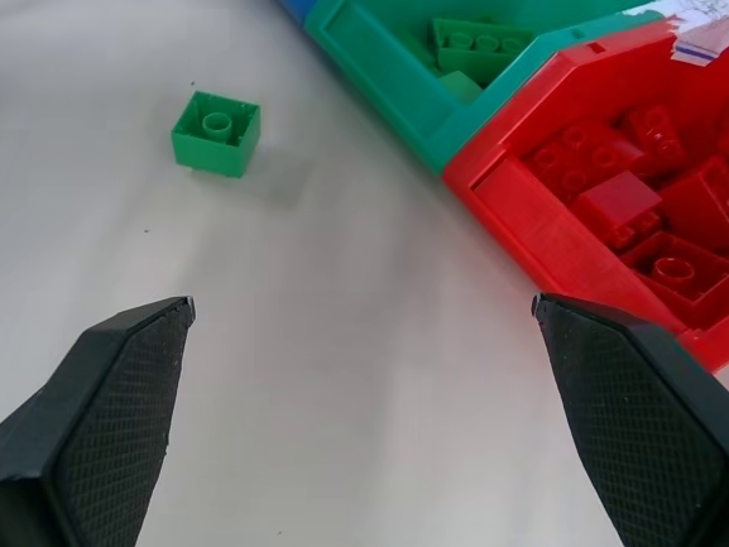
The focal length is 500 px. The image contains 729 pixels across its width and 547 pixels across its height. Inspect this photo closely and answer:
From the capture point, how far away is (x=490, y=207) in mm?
210

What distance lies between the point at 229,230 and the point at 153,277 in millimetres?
38

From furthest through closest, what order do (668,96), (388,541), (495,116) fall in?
(668,96), (495,116), (388,541)

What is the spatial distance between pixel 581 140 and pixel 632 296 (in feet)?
0.242

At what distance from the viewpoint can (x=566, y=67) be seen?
0.192m

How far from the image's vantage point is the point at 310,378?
0.186 m

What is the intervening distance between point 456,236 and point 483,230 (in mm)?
14

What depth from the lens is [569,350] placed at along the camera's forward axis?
0.091 metres

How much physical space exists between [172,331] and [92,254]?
0.137 m

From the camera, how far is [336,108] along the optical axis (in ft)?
0.874

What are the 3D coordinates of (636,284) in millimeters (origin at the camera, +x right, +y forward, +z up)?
(97, 183, -4)

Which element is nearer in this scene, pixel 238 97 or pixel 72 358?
pixel 72 358

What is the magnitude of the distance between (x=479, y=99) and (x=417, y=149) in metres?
0.033

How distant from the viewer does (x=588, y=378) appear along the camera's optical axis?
0.084 meters

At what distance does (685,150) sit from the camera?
0.244m

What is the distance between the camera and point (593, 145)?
0.221 metres

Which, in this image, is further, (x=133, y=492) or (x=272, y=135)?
(x=272, y=135)

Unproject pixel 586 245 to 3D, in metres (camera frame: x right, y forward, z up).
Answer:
(0.084, 0.193, 0.011)

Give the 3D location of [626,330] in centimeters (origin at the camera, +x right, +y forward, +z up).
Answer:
(3.9, 7.7, -0.9)

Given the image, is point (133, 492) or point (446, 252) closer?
point (133, 492)

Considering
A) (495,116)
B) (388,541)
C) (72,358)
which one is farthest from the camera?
(495,116)

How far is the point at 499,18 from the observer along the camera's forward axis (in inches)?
12.38

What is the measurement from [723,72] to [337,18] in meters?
0.195
